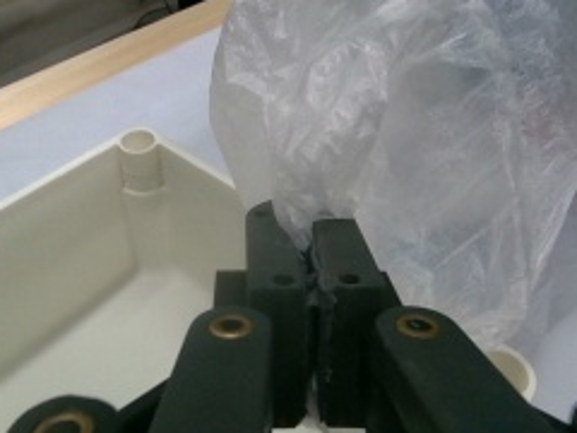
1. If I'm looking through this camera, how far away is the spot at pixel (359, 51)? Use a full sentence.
Seen from the camera, the spot at pixel (359, 51) lies at a depth of 0.10 m.
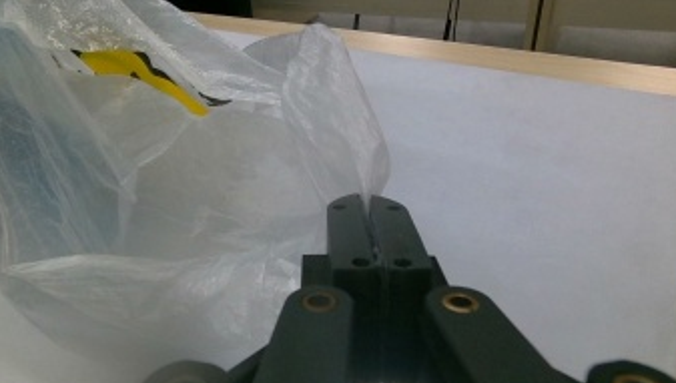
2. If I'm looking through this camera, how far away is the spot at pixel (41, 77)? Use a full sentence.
Seen from the camera, the spot at pixel (41, 77) lies at a depth of 0.17 m.
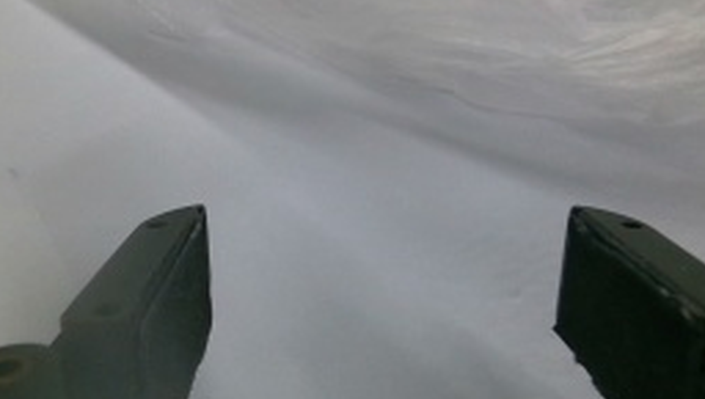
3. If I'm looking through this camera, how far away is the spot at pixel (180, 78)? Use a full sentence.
Seen from the camera, the spot at pixel (180, 78) lies at a depth of 0.19 m.
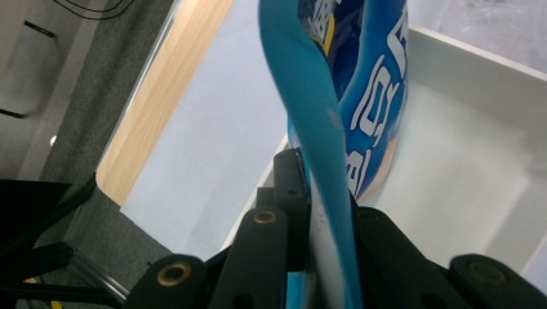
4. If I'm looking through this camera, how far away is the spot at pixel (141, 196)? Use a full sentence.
Seen from the camera, the spot at pixel (141, 196) lies at a depth of 0.34 m.
